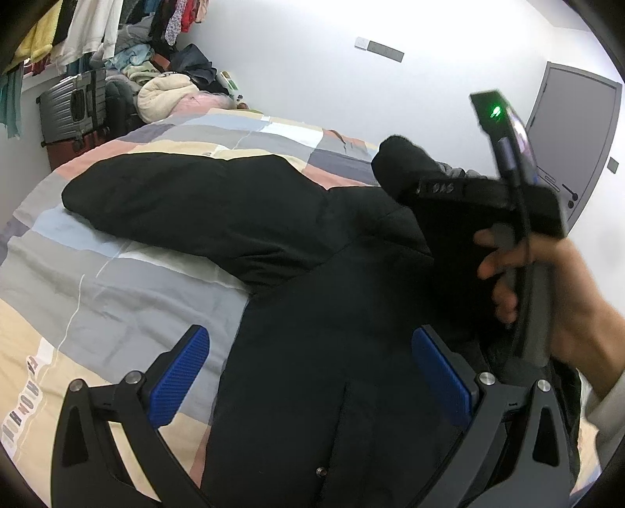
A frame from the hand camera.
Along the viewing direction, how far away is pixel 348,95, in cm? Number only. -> 135.7
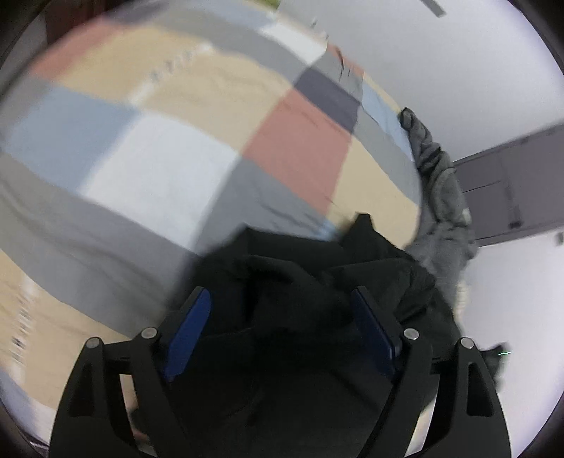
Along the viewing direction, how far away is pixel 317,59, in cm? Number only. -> 44.9
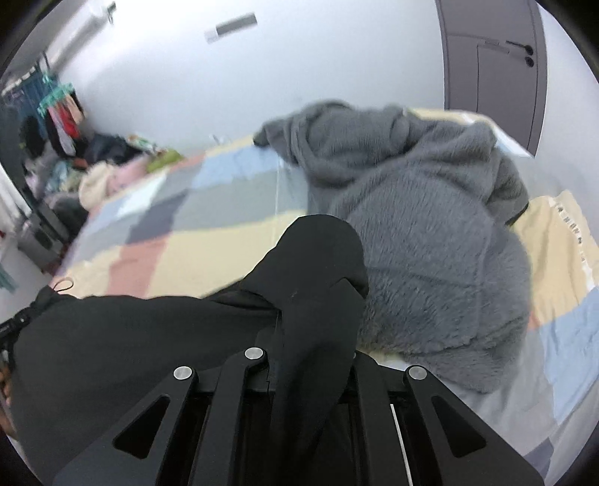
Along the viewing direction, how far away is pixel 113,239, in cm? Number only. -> 49.6
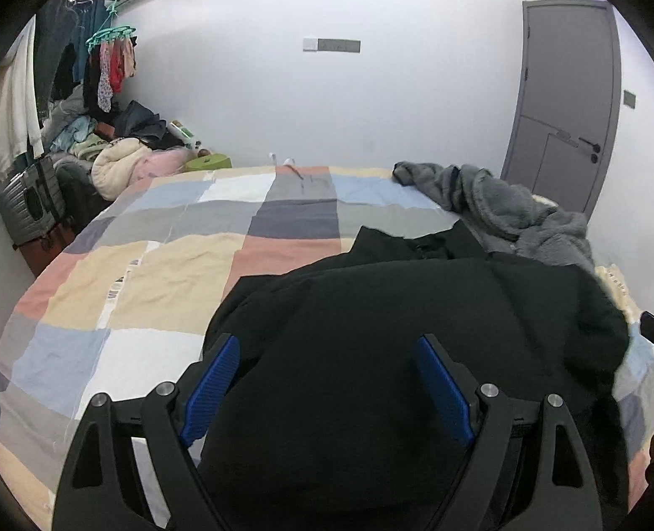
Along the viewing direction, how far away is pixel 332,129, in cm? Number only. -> 144.1
